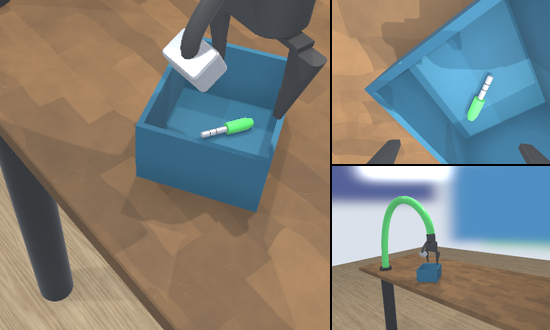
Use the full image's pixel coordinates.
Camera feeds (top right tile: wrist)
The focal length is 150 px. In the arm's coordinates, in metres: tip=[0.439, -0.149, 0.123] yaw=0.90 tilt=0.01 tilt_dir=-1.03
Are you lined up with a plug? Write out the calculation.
Plug: at (478, 100)
Spot straight below the gripper: (454, 82)
Gap right in the picture: about 0.030 m
Gap up in the picture: about -0.016 m
Picture right, in the arm's axes = (cos(yaw), sin(yaw)) = (cos(0.90), sin(0.90)) = (0.622, 0.783)
Picture up, in the arm's axes = (-sin(yaw), cos(yaw)) = (-0.783, 0.622)
Move = gap right * picture right + gap up * picture up = 0.030 * (0.622, 0.783) + (-0.016) * (-0.783, 0.622) = (0.031, 0.014) m
Target = tip + move = (0.439, -0.149) + (0.031, 0.014) = (0.470, -0.135) m
Length of the move = sqrt(0.031^2 + 0.014^2) = 0.034 m
Lined up (within 0.02 m)? 0.034 >= 0.02, so no
